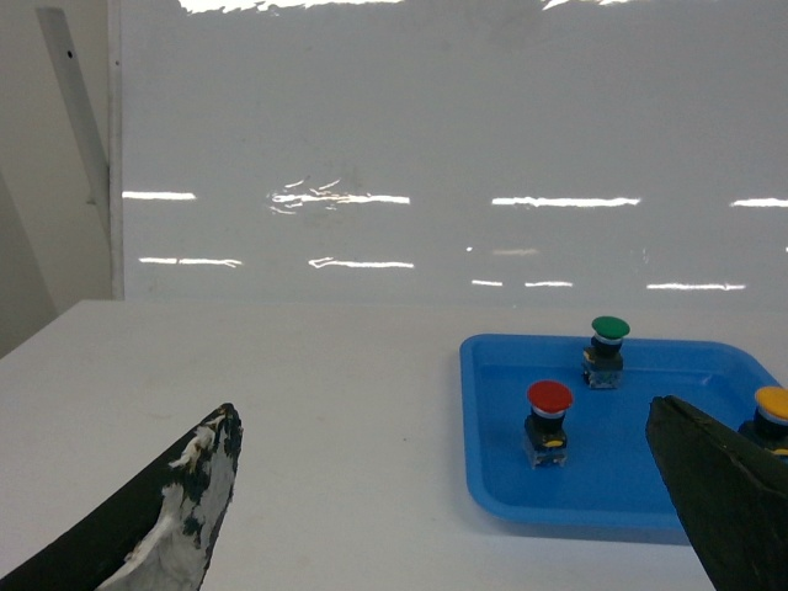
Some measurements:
In which lateral direction, left or right, does the round red-capped push button sit relative to the gripper?
=> right
how far in front of the tool tip is the round red-capped push button, along the approach
[metres] Number only.
=> 0.253
